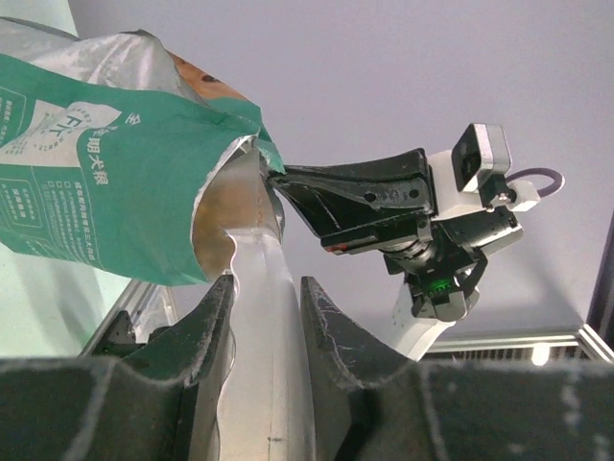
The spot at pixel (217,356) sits 8.5 centimetres from the camera.
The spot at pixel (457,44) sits 70.9 centimetres from the camera.
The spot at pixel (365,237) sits 35.2 centimetres from the camera.
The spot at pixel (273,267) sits 13.9 centimetres from the camera.
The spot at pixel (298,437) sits 9.7 centimetres from the camera.
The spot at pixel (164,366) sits 6.7 centimetres from the camera.
